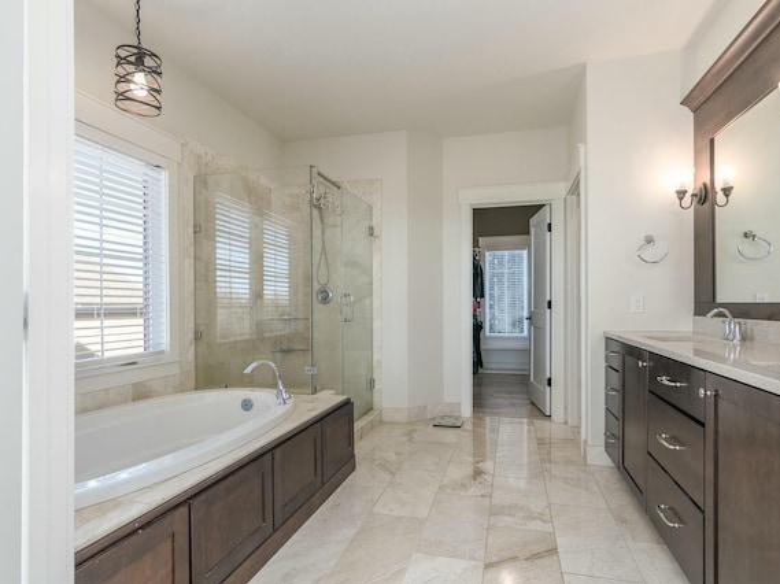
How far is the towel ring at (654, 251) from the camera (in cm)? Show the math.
Opposite edges: (643, 236), (666, 258)
Real span ≈ 19.9 cm
Apparent span = √((666 − 643)² + (258 − 236)²) = 32 px
Focal length ≈ 430 px
Distance from the camera = focal length × real span / apparent span = 430 × 19.9 / 32 = 267.4 cm
